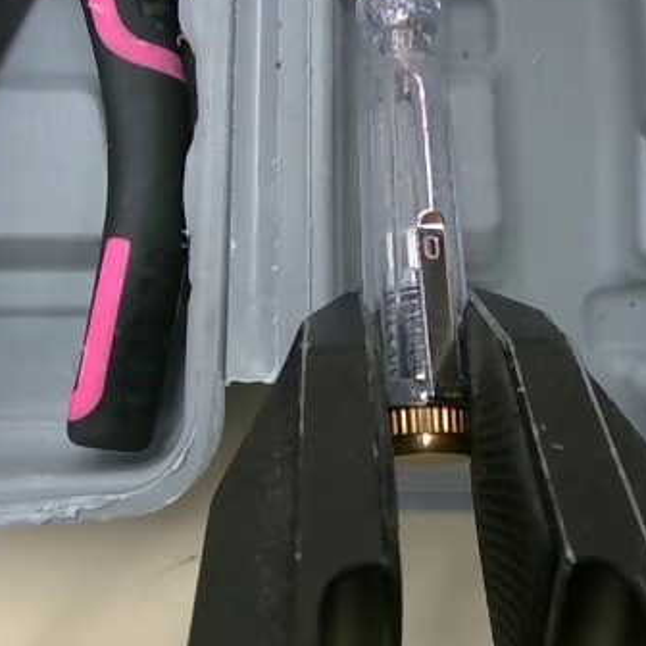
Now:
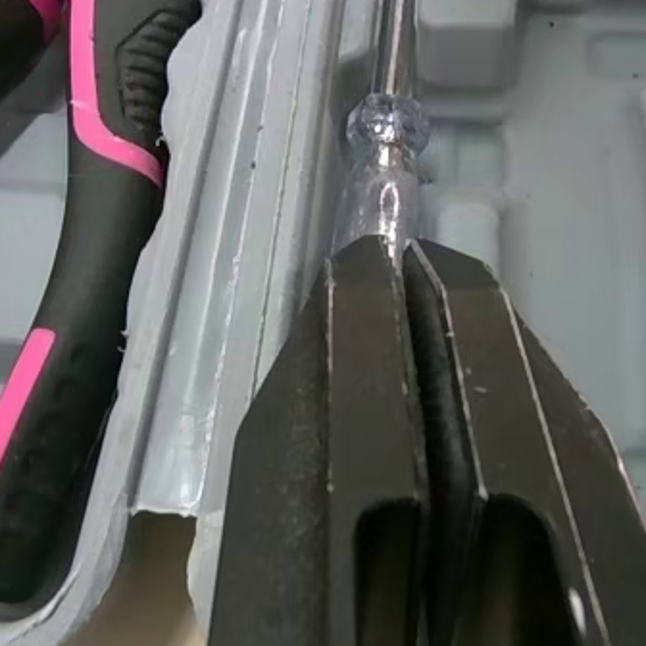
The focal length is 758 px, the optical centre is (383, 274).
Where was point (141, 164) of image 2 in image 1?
[167, 65]
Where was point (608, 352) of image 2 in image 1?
[586, 217]
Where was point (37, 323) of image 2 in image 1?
[109, 232]
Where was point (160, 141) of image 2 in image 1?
[181, 39]
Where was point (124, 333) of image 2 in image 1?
[185, 232]
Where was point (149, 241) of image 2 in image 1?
[191, 145]
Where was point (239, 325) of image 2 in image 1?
[286, 222]
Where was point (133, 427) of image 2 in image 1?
[214, 315]
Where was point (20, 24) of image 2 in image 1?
out of view
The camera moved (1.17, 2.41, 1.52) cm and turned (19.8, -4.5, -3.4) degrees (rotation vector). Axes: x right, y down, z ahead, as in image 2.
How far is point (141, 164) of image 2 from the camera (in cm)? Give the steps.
Match in image 1: (167, 65)
Lens distortion: small
Without the rotation = (167, 65) rotated by (-19.8, 4.5, 3.4) degrees = (241, 323)
Shift in y = 323 - 164 = 159 px
Pixels from centre = 323 - 274 = 49 px
Depth = (focal length * move down - pixels from centre * move ahead) / shift = (758 * 2.41 - 49 * 1.52) / 159 = (1826.78 - 74.48) / 159 = 1752.3 / 159 = 11.0 cm
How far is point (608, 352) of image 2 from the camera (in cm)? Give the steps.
Match in image 1: (586, 217)
Lens distortion: small
Without the rotation = (586, 217) rotated by (-19.8, 4.5, 3.4) degrees = (656, 501)
Shift in y = 501 - 352 = 149 px
Pixels from centre = 501 - 274 = 227 px
Depth = (focal length * move down - pixels from centre * move ahead) / shift = (758 * 2.41 - 227 * 1.52) / 149 = (1826.78 - 345.04) / 149 = 1481.74 / 149 = 9.9 cm
